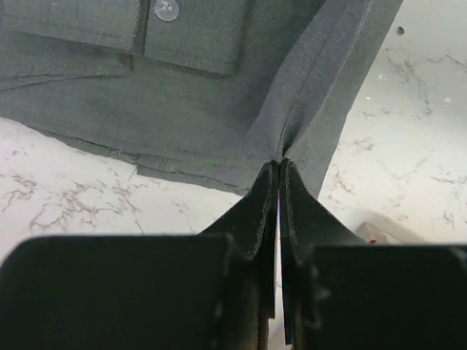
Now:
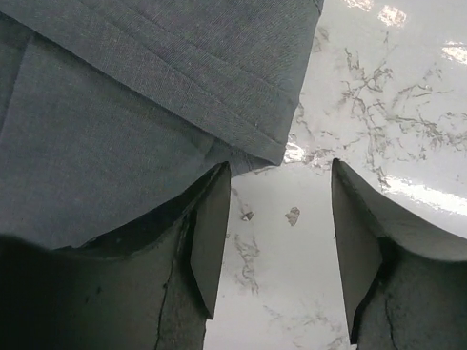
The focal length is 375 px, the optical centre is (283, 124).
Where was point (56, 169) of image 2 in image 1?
out of view
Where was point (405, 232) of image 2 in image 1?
on the gripper
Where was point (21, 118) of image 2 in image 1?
out of view
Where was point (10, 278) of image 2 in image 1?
on the gripper
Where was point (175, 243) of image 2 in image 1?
on the gripper
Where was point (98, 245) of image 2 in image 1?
on the gripper
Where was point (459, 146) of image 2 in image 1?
out of view
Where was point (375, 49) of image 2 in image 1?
out of view
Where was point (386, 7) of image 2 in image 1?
out of view
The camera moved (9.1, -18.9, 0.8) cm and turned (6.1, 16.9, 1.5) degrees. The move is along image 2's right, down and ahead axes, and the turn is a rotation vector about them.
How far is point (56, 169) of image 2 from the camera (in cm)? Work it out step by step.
In image 1: out of view, so can't triangulate
Depth by eye: about 15.6 cm
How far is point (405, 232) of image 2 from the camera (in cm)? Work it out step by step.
In image 1: it moves with the camera, so can't triangulate
Depth by eye: about 7.9 cm
